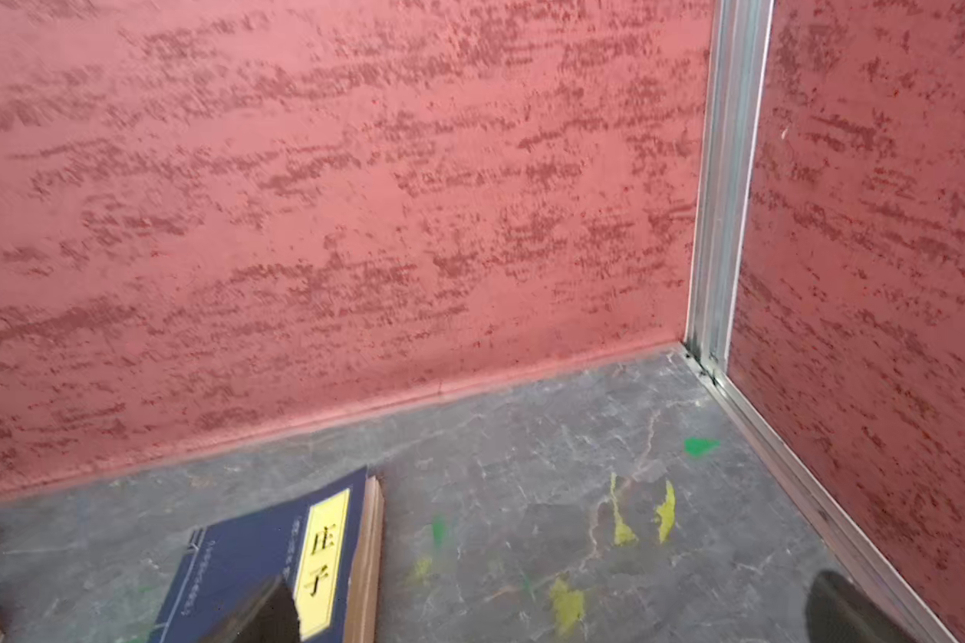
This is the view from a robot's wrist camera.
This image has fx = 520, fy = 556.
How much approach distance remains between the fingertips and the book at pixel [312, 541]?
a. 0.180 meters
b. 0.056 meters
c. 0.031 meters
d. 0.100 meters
a
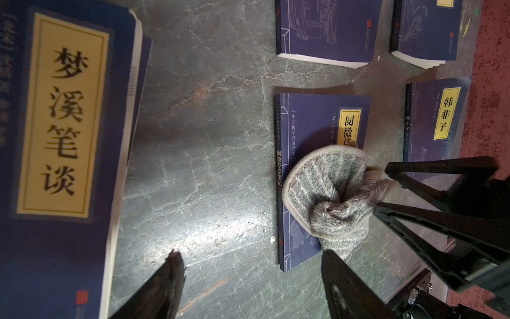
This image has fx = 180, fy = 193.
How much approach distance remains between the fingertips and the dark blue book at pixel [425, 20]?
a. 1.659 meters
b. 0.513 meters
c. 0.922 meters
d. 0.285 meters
d
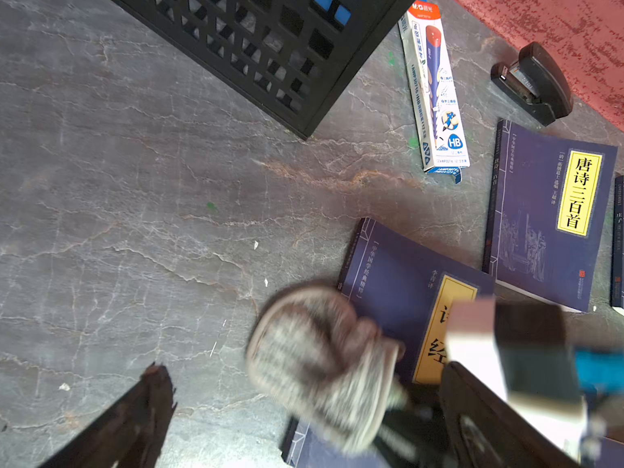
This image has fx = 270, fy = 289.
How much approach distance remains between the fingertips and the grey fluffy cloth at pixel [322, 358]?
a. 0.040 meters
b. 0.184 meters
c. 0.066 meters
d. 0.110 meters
c
